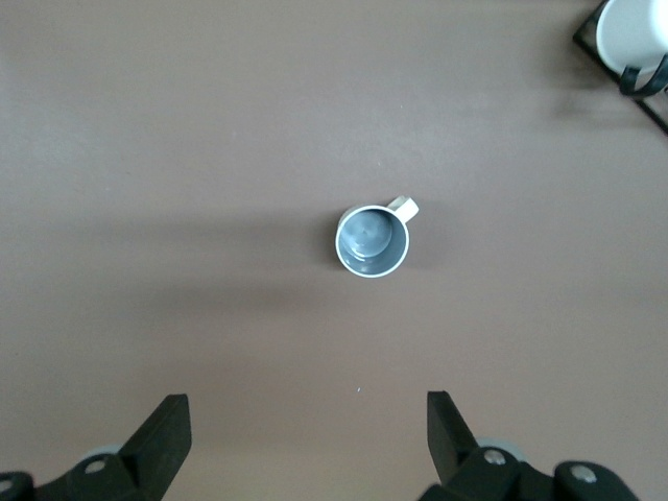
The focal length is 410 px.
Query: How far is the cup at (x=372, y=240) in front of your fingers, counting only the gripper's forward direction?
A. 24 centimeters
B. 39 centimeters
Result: B
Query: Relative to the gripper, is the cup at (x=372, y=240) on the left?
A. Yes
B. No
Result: B
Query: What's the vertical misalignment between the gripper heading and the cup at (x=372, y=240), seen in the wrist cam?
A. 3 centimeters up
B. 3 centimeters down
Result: A
